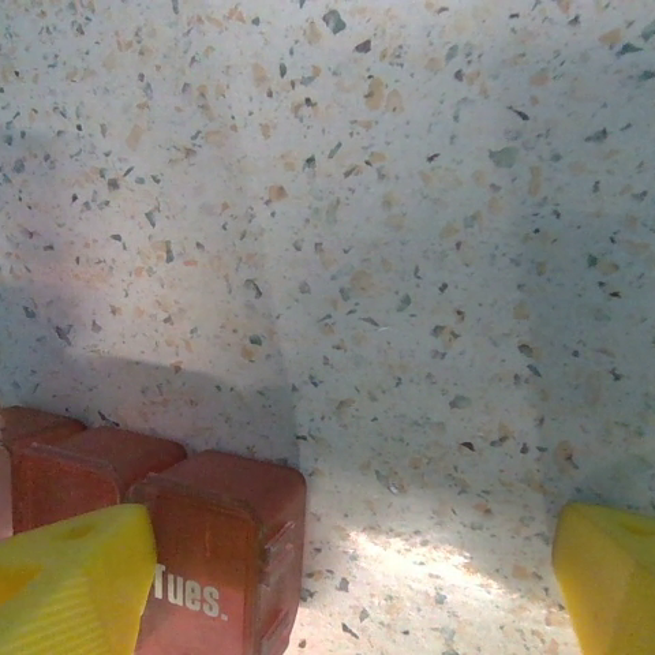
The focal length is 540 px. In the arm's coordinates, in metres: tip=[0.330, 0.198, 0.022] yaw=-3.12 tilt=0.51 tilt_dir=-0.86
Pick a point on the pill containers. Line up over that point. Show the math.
Pill containers: at (214, 546)
Going straight down, the gripper lands at: (374, 504)
Error right in the image ~ -0.021 m
Error up in the image ~ -0.002 m
Image right, in the arm's axes = (cos(yaw), sin(yaw)) = (cos(-3.12), sin(-3.12)) = (-1.000, -0.022)
Image up, in the arm's axes = (-sin(yaw), cos(yaw)) = (0.022, -1.000)
Move = error right * image right + error up * image up = -0.021 * (-1.000, -0.022) + (-0.002) * (0.022, -1.000) = (0.021, 0.002) m
Target = tip + move = (0.330, 0.198) + (0.021, 0.002) = (0.351, 0.200) m
Length of the move = sqrt(0.021**2 + 0.002**2) = 0.021 m
Lined up already (within 0.02 m)? 0.021 >= 0.02, so no
